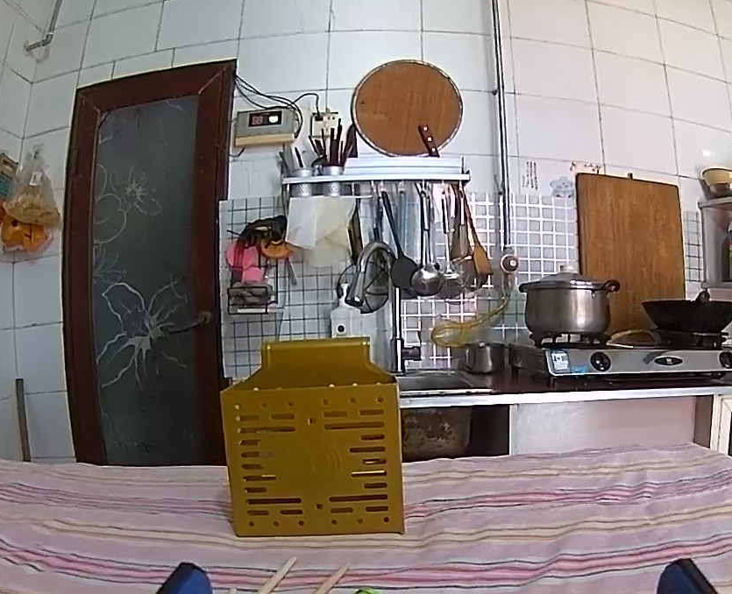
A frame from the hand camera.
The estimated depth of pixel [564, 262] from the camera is 1.79 m.
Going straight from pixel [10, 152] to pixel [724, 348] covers 2.57 m.
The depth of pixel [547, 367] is 1.29 m.
